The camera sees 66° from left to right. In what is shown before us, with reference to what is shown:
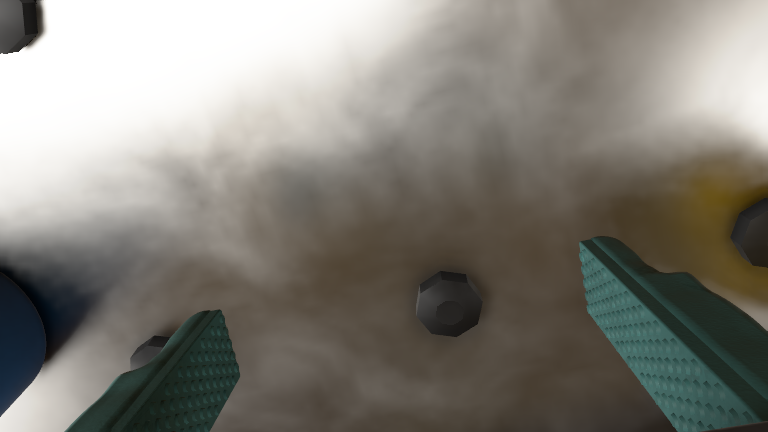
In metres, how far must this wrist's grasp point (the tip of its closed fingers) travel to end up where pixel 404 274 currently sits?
0.065

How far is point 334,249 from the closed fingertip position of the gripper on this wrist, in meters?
0.068

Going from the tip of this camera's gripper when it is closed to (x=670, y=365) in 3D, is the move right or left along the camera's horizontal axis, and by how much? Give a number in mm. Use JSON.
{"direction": "right", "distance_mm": 51}

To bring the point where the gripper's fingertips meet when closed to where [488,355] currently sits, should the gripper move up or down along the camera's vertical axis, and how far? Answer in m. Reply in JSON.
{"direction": "down", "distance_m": 0.032}

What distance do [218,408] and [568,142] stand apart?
0.507 ft

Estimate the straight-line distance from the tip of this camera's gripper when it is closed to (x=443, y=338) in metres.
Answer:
0.082

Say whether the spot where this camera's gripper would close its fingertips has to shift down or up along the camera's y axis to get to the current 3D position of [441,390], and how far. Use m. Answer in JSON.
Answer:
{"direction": "down", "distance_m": 0.050}

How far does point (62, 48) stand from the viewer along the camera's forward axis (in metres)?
0.217

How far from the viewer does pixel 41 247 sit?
9.75 inches

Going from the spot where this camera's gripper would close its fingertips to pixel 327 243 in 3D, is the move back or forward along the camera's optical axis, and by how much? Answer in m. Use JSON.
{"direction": "forward", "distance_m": 0.060}

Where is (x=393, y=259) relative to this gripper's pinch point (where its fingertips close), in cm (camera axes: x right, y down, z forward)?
(-0.2, -1.1, 6.2)

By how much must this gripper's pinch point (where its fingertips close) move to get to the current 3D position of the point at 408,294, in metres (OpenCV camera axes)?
(0.005, 0.004, 0.068)

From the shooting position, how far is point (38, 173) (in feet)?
0.773

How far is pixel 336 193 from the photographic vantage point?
23.5 centimetres

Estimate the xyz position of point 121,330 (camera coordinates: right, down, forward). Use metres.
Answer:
(-0.116, 0.051, 0.262)

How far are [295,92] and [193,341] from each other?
0.101 m

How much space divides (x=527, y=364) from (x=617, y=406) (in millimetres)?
48

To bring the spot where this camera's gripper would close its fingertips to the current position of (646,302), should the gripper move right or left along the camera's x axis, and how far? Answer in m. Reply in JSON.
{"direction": "right", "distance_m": 0.051}

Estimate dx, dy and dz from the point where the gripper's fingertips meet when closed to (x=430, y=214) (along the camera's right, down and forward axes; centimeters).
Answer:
(1.3, -3.0, 5.4)

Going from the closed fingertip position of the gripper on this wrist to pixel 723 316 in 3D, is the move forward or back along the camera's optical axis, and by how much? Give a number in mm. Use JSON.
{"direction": "back", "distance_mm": 70}
